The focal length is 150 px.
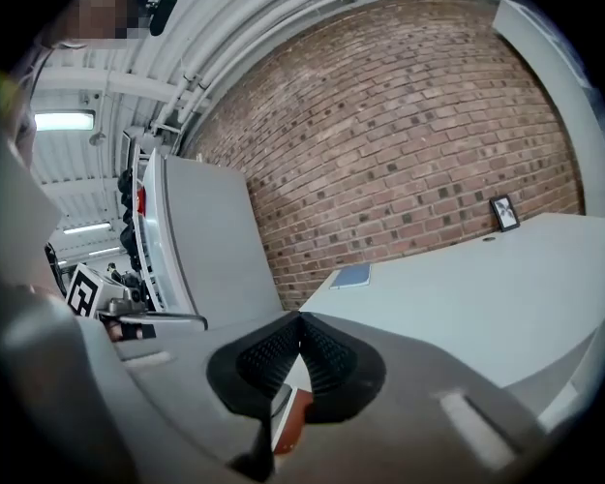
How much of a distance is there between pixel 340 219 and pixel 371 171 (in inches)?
10.67

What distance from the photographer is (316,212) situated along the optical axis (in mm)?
772

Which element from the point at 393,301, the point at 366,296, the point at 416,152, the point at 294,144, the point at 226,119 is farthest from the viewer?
the point at 226,119

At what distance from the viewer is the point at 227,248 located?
2.227 ft

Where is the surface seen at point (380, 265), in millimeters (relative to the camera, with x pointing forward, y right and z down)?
(602, 349, 105)

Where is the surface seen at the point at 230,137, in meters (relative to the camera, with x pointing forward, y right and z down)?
(0.987, -0.588, -0.861)

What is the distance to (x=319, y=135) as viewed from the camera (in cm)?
67.6

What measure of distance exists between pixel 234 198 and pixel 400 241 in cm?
89.4

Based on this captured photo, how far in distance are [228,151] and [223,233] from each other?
81.6 cm

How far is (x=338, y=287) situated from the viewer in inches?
20.57

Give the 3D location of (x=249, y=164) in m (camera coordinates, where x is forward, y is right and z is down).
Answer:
(0.937, -0.378, -0.556)

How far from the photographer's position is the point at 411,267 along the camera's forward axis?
0.46 metres

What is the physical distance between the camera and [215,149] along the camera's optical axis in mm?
1105

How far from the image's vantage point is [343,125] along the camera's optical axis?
0.61 metres

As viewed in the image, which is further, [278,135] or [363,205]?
[278,135]

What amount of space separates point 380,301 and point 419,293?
4.06 inches

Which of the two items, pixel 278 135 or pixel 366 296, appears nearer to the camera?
pixel 366 296

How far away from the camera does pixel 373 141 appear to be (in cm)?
56.7

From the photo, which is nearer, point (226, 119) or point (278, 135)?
point (278, 135)

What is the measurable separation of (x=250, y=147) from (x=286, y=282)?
3.223 feet

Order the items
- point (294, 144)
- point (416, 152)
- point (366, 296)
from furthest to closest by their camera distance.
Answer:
point (294, 144) → point (416, 152) → point (366, 296)

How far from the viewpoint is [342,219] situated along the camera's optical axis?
28.03 inches

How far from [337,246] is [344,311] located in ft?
1.39
